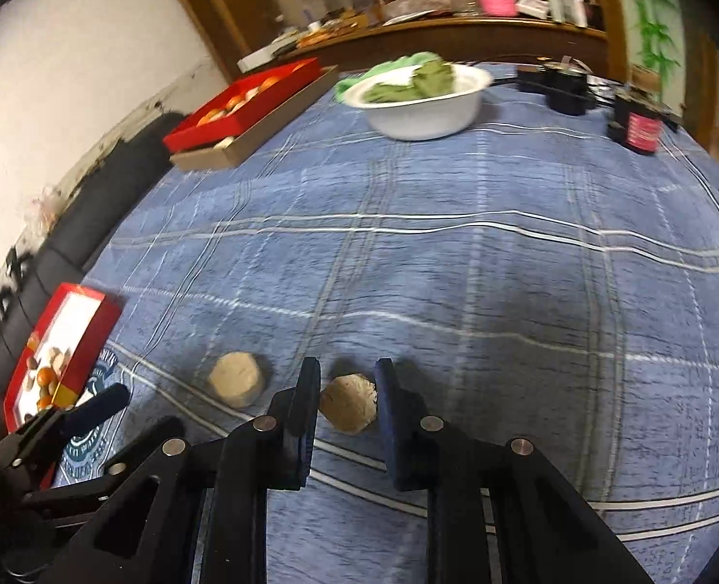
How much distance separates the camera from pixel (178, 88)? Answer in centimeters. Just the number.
104.0
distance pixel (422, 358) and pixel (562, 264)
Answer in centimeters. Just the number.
9.6
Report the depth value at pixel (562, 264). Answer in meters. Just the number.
0.138
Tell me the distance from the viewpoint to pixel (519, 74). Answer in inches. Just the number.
10.2
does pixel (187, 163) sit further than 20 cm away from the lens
yes
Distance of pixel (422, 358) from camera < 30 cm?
yes
